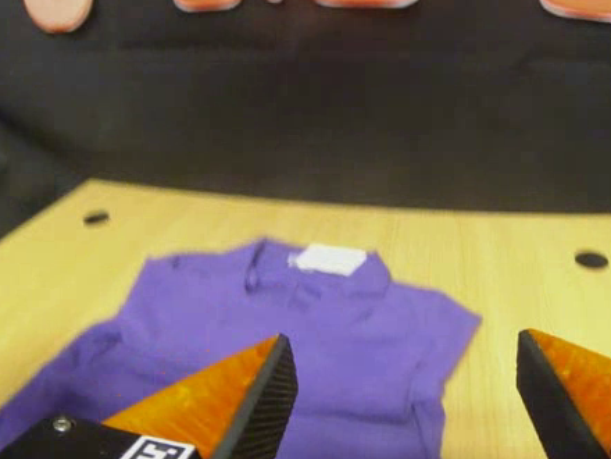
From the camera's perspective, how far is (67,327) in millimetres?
500

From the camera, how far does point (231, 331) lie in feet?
1.590

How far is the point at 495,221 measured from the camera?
0.691 meters

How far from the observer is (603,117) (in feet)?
1.692

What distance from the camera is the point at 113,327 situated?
0.480 metres

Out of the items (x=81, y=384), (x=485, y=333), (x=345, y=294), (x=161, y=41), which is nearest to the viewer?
(x=81, y=384)

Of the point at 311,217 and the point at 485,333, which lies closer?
the point at 485,333

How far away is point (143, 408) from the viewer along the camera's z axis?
0.368 feet

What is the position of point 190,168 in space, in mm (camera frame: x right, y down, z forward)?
(-211, -117, 792)

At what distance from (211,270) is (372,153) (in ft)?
1.022

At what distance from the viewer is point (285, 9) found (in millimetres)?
536

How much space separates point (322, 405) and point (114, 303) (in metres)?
0.319

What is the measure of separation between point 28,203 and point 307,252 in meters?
0.676

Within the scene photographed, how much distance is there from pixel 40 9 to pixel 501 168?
884 mm

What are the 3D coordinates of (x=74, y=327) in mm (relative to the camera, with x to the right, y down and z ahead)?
(-296, 151, 502)

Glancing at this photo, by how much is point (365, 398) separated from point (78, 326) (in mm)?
360

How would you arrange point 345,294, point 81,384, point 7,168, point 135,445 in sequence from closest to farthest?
point 135,445 → point 81,384 → point 345,294 → point 7,168

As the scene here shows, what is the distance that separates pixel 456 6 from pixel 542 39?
4.96 inches

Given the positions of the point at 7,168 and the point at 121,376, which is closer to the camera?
the point at 121,376

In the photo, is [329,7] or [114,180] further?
[114,180]

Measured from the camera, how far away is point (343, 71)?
0.582 meters

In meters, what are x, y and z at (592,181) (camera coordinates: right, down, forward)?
(0.450, -0.072, 0.597)

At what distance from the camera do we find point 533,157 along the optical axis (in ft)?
1.966
